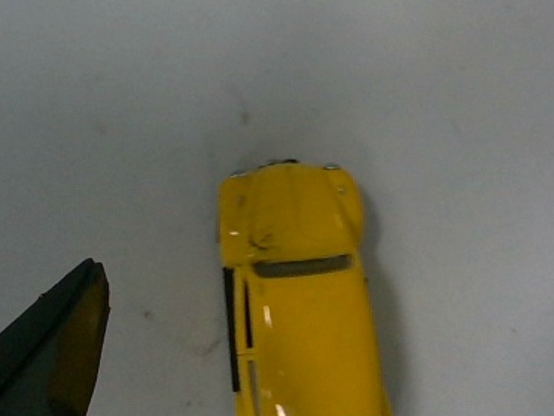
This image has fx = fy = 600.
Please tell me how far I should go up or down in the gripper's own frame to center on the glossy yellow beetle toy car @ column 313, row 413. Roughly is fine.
7cm down

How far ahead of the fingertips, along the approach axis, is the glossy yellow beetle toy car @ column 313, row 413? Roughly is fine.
roughly 2cm

